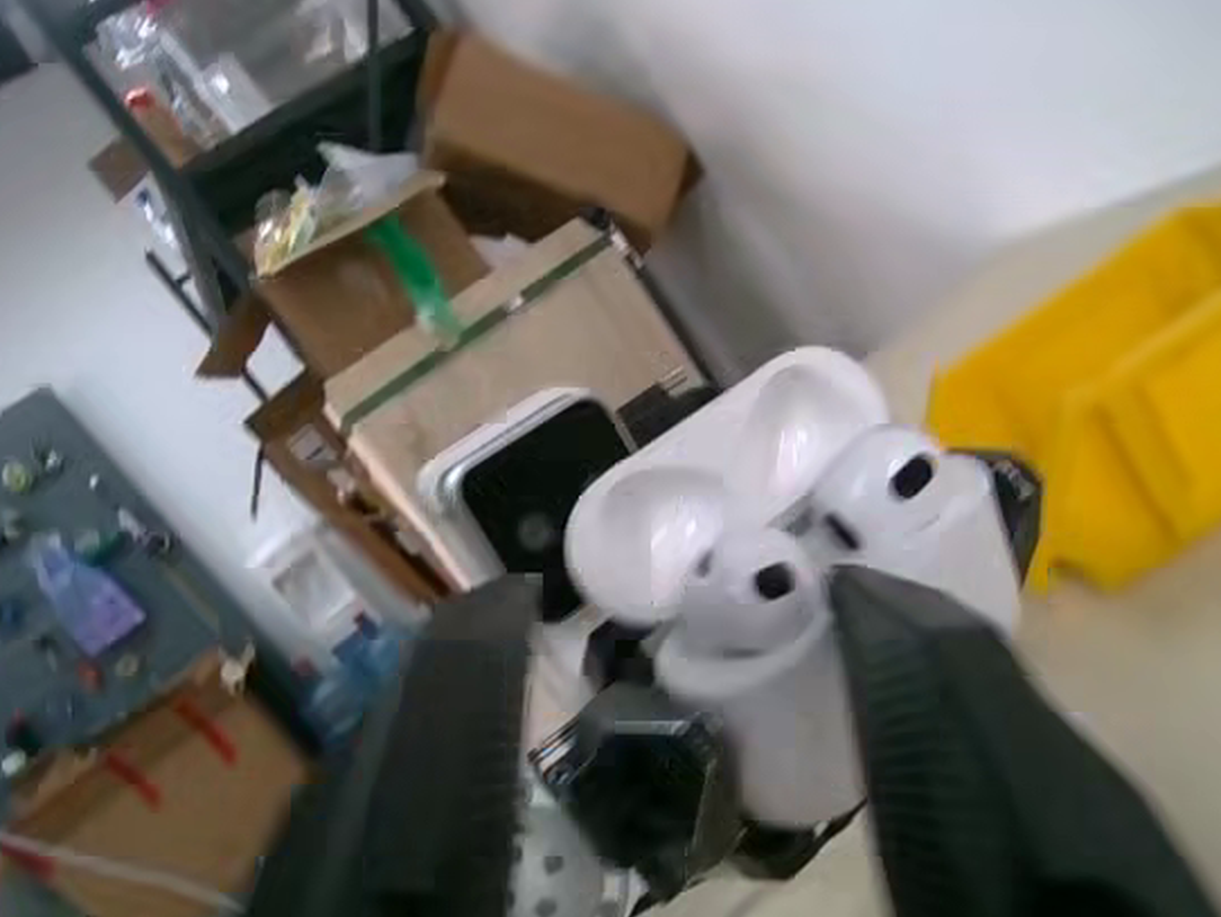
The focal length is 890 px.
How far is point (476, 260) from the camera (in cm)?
105.8
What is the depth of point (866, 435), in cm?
13.0
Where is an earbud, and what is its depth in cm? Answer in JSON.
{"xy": [753, 598], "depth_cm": 12.2}
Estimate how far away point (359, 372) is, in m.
1.00
